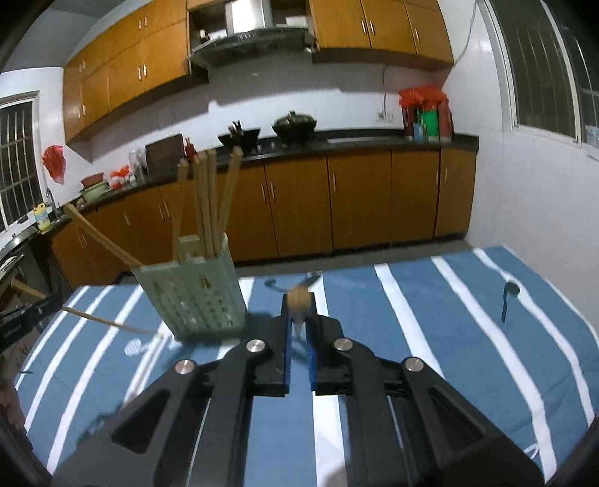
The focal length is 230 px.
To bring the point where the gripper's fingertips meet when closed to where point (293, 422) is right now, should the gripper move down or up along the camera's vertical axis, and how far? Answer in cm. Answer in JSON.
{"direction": "down", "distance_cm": 15.7}

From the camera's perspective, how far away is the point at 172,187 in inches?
53.69

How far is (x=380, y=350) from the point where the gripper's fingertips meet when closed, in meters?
0.205

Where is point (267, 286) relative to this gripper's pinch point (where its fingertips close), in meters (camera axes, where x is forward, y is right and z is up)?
(0.295, -0.059, -0.042)

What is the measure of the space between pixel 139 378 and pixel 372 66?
7.495 feet

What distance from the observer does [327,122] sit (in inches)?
67.43

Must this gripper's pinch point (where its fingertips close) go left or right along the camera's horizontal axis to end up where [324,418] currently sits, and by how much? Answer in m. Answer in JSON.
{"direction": "right", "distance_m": 0.028}

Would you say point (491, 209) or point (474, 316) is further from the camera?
point (491, 209)

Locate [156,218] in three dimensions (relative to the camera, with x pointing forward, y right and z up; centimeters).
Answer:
(146.3, -104.7, 19.0)

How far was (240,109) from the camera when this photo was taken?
164.6cm

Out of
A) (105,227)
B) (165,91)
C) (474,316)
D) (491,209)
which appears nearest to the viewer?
(474,316)

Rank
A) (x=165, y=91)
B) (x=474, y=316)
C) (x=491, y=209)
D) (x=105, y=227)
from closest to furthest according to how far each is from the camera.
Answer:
1. (x=474, y=316)
2. (x=491, y=209)
3. (x=165, y=91)
4. (x=105, y=227)

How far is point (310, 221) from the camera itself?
1520mm

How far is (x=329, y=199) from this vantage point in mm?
1444

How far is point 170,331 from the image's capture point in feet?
1.083

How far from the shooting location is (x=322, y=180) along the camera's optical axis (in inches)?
54.44

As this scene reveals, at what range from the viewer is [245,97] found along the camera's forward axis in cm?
159.9

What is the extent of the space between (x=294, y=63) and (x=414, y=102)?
1039mm

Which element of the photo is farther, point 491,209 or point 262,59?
point 262,59

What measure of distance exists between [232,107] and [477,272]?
197.7 centimetres

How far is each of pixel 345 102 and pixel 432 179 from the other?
3.115 ft

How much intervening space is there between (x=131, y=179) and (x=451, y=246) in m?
2.954

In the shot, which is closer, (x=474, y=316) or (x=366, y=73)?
(x=474, y=316)

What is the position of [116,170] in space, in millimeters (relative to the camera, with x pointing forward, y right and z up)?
(1793, -1934, 785)

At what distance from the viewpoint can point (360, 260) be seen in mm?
1566

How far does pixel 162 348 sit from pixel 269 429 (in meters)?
0.219

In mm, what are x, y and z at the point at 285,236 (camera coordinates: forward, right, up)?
(1570, -86, 53)
